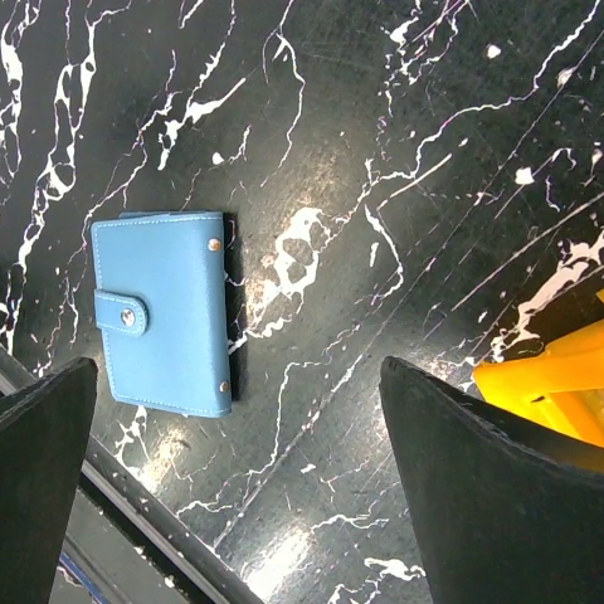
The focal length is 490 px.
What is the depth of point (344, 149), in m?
0.22
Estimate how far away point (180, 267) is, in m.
0.24
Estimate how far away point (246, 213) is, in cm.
24.4
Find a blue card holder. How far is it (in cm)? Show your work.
Location: (160, 296)
Endpoints: (156, 213), (165, 409)
Size in the image = sqrt((165 - 156)^2 + (409 - 213)^2) = 196 px
True size: about 10.5 cm
Depth = focal length * true size / size in the image = 490 * 10.5 / 196 = 26.2 cm
